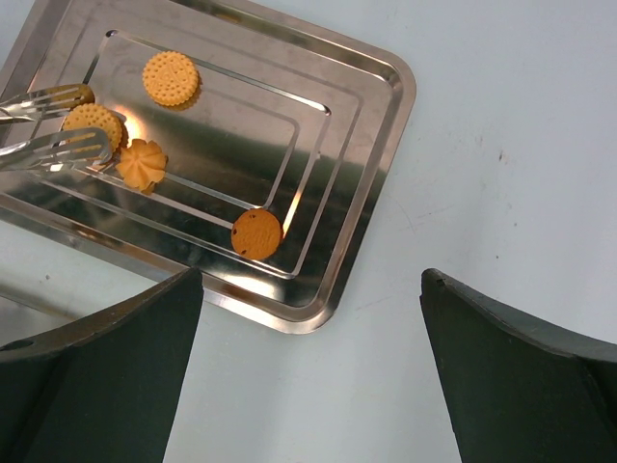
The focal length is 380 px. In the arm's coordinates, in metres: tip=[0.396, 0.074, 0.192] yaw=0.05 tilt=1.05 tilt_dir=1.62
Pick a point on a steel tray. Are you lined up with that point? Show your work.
Steel tray: pixel (294, 124)
Spot straight below the gripper: (310, 286)
Error right in the image ≈ -0.015 m
Error up in the image ≈ 0.141 m
Image right, in the arm's axes = (cos(yaw), sin(yaw)) = (cos(0.05), sin(0.05)) = (0.999, 0.050)
Image up, in the arm's axes = (-sin(yaw), cos(yaw)) = (-0.050, 0.999)
Move = error right × image right + error up × image up = -0.015 × (0.999, 0.050) + 0.141 × (-0.050, 0.999) = (-0.022, 0.140) m
New position = tip + move = (0.396, 0.074) + (-0.022, 0.140) = (0.374, 0.214) m
Distance to move = √((-0.022)² + 0.140²) = 0.142 m
Lined up (within 0.02 m)? 0.142 ≥ 0.02, so no
